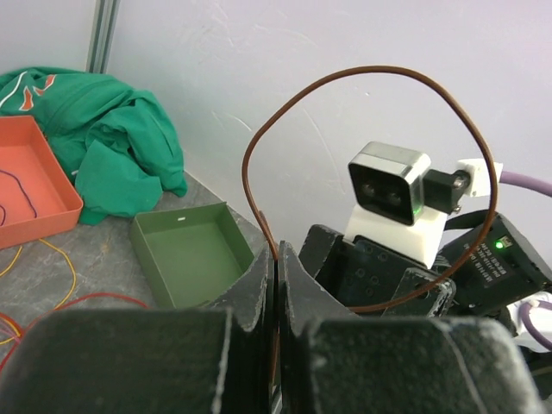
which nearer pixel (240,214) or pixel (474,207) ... Pixel (474,207)
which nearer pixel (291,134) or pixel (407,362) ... Pixel (407,362)
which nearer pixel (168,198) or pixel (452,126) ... Pixel (452,126)
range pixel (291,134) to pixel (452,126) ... 11.5 inches
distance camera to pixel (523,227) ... 23.2 inches
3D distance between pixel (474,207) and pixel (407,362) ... 26.3 inches
